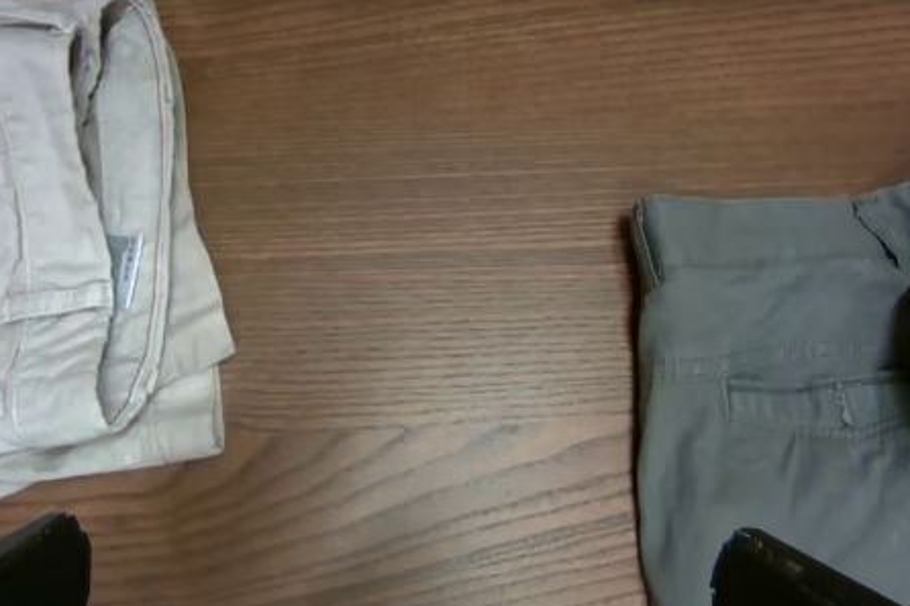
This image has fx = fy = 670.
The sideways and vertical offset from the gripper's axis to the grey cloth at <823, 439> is 8in to the right and 5in down.
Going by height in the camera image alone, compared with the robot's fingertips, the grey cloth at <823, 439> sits higher.
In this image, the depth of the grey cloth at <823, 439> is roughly 13in.
